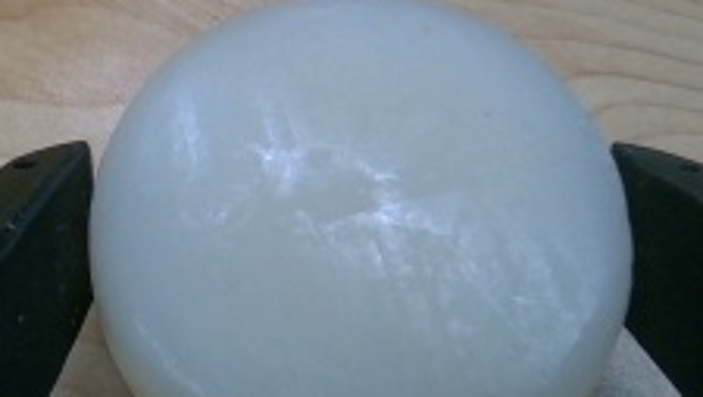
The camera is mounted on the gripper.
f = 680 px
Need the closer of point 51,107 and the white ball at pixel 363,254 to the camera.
white ball at pixel 363,254
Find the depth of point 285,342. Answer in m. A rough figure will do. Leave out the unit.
0.07
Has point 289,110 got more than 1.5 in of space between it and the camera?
Yes.
